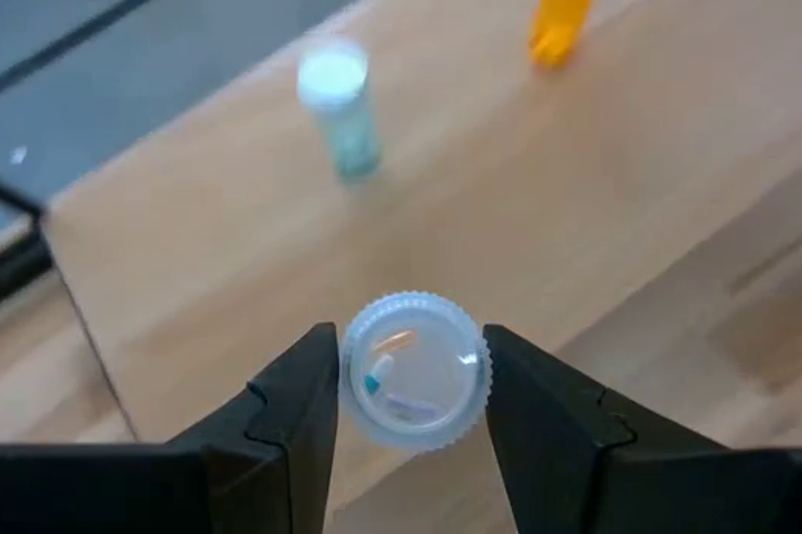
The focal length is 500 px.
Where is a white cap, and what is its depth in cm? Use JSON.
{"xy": [333, 67], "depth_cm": 18.7}
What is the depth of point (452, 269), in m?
0.213
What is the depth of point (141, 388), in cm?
21.4
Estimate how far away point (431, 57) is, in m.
0.250
